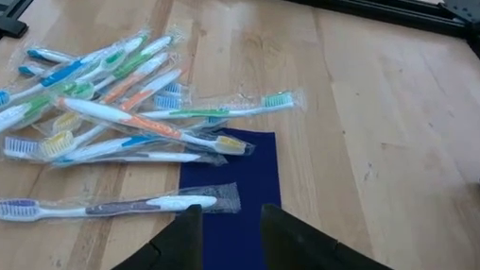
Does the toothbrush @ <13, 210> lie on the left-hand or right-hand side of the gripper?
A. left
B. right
A.
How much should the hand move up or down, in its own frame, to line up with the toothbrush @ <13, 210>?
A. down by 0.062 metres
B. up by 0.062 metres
A.
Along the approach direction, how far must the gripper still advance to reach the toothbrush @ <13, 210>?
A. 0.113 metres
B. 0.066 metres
A.
